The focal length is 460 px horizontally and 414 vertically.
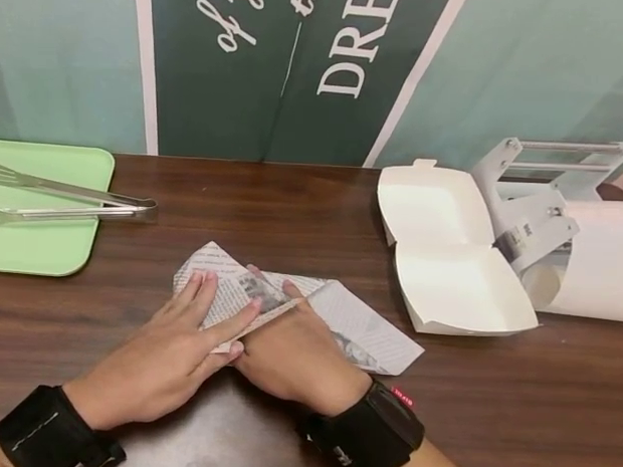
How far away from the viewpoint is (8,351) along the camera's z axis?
0.397m

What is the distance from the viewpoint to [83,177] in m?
0.536

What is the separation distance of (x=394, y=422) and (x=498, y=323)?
211 millimetres

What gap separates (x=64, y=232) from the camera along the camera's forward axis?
18.97 inches

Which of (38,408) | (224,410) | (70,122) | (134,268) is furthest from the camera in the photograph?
(70,122)

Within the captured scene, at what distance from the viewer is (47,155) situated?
0.541 meters

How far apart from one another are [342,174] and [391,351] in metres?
0.283

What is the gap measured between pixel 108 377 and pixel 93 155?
360 mm

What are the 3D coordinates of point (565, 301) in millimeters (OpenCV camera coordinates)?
(243, 76, 541)

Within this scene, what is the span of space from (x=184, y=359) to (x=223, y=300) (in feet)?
0.309

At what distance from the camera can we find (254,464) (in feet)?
1.329

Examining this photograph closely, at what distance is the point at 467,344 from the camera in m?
0.540

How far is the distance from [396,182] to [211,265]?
27.5cm

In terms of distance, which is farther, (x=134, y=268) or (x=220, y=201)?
(x=220, y=201)

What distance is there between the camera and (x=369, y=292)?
55.2cm

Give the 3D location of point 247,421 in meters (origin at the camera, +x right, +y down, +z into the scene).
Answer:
(-0.058, 0.193, 0.425)

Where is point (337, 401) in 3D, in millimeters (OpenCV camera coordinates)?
(19, 140, 362)

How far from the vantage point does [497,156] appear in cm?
62.5

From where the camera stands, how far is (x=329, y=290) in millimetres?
530

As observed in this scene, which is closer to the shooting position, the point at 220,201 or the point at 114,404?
the point at 114,404

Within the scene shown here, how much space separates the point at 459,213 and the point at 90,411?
0.487 metres

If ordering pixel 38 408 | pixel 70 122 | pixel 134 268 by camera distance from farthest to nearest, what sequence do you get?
pixel 70 122 > pixel 134 268 > pixel 38 408

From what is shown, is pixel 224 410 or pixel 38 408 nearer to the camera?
pixel 38 408
